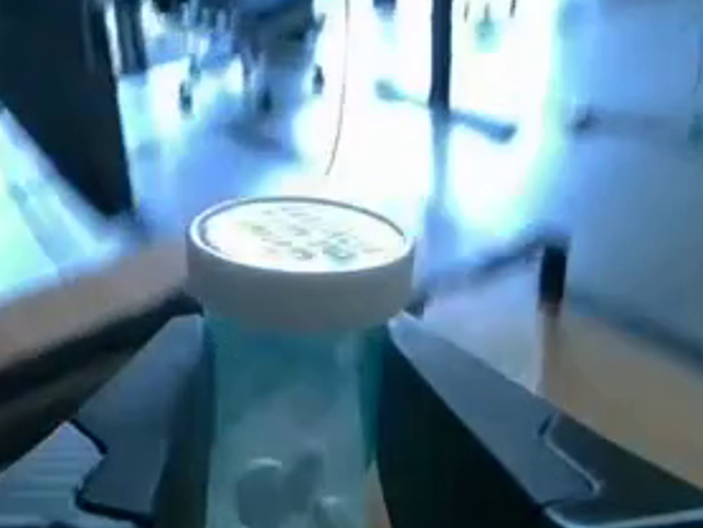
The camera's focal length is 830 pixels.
Where in the image can you see a pale green medicine bottle? -> (282, 420)
In this picture, how far from the camera is the spot at pixel (285, 44) in inches? Round it. -> 134 inches
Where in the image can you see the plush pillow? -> I don't see the plush pillow anywhere in the frame.
Which one is deeper in the image, the spot at pixel (69, 171) or the spot at pixel (686, 189)? -> the spot at pixel (686, 189)
Give a pixel on a white cap, and its distance along the optical axis in inches. -> (300, 252), 4 inches
